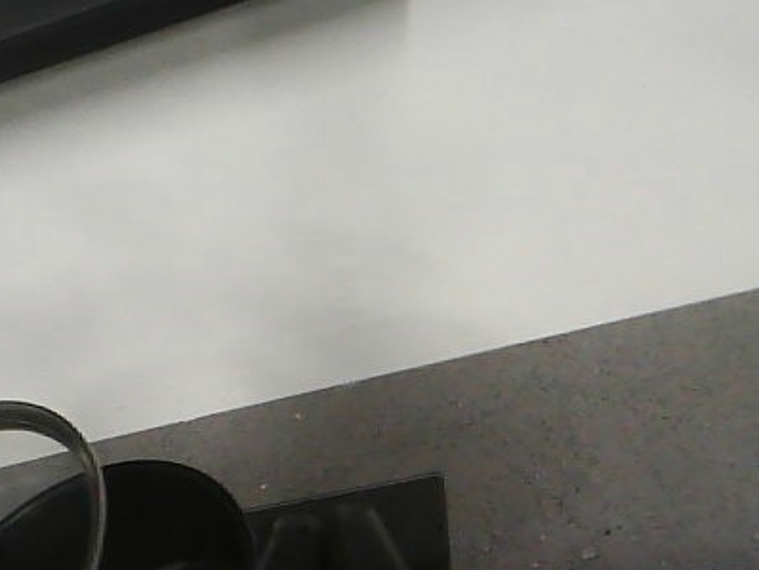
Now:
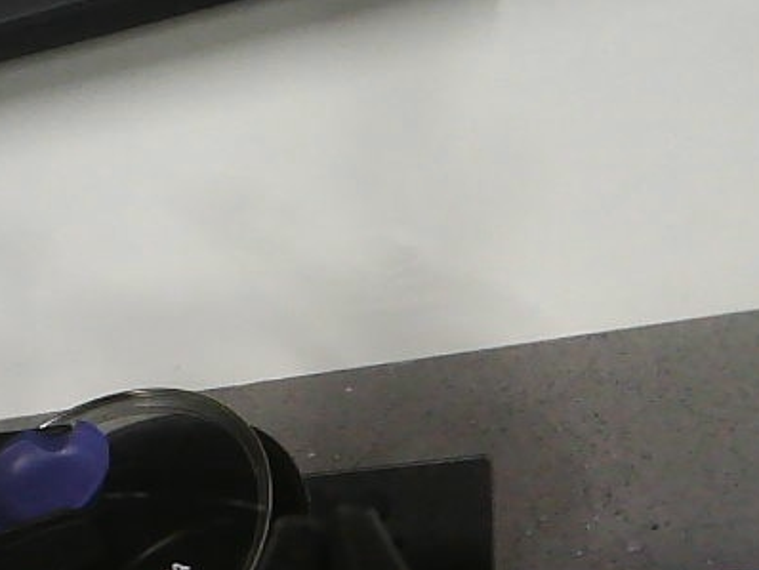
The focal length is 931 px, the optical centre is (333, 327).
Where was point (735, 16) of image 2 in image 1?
[642, 18]
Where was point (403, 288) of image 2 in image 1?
[342, 310]
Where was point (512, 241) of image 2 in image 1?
[445, 254]
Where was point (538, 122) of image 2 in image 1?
[460, 136]
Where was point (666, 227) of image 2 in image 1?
[596, 230]
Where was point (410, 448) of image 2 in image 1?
[362, 471]
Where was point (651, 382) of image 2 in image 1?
[594, 384]
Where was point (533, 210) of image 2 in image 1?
[463, 223]
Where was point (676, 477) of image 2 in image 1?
[625, 479]
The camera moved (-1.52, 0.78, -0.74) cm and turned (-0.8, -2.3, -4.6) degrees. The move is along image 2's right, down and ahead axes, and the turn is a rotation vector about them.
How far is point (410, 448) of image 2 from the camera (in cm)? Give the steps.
Match in image 1: (362, 471)
Lens distortion: small
Corrected for the turn = (362, 471) rotated by (0.8, 2.3, 4.6) degrees = (388, 461)
Disparity in x = 388 - 410 = -22 px
Pixels from centre = 388 - 333 = 55 px
Depth = (focal length · move right - pixels from centre · move ahead) / disparity = (931 · (-1.52) - 55 · (-0.74)) / (-22) = (-1415.12 - (-40.7)) / (-22) = -1374.42 / (-22) = 62.5 cm
